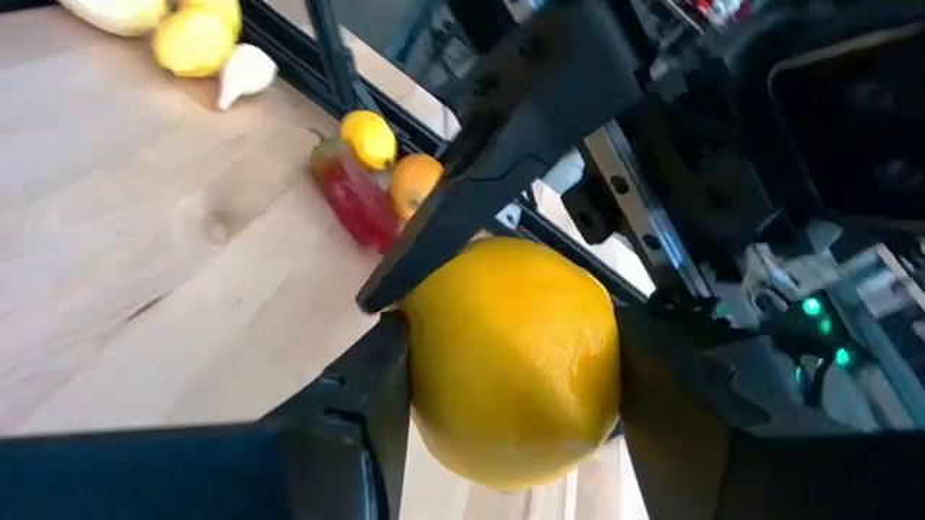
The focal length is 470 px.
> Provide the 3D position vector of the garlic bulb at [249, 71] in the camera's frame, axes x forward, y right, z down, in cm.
[41.2, -18.6, -16.4]
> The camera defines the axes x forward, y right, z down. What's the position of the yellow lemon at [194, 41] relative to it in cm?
[38.5, -22.0, -17.9]
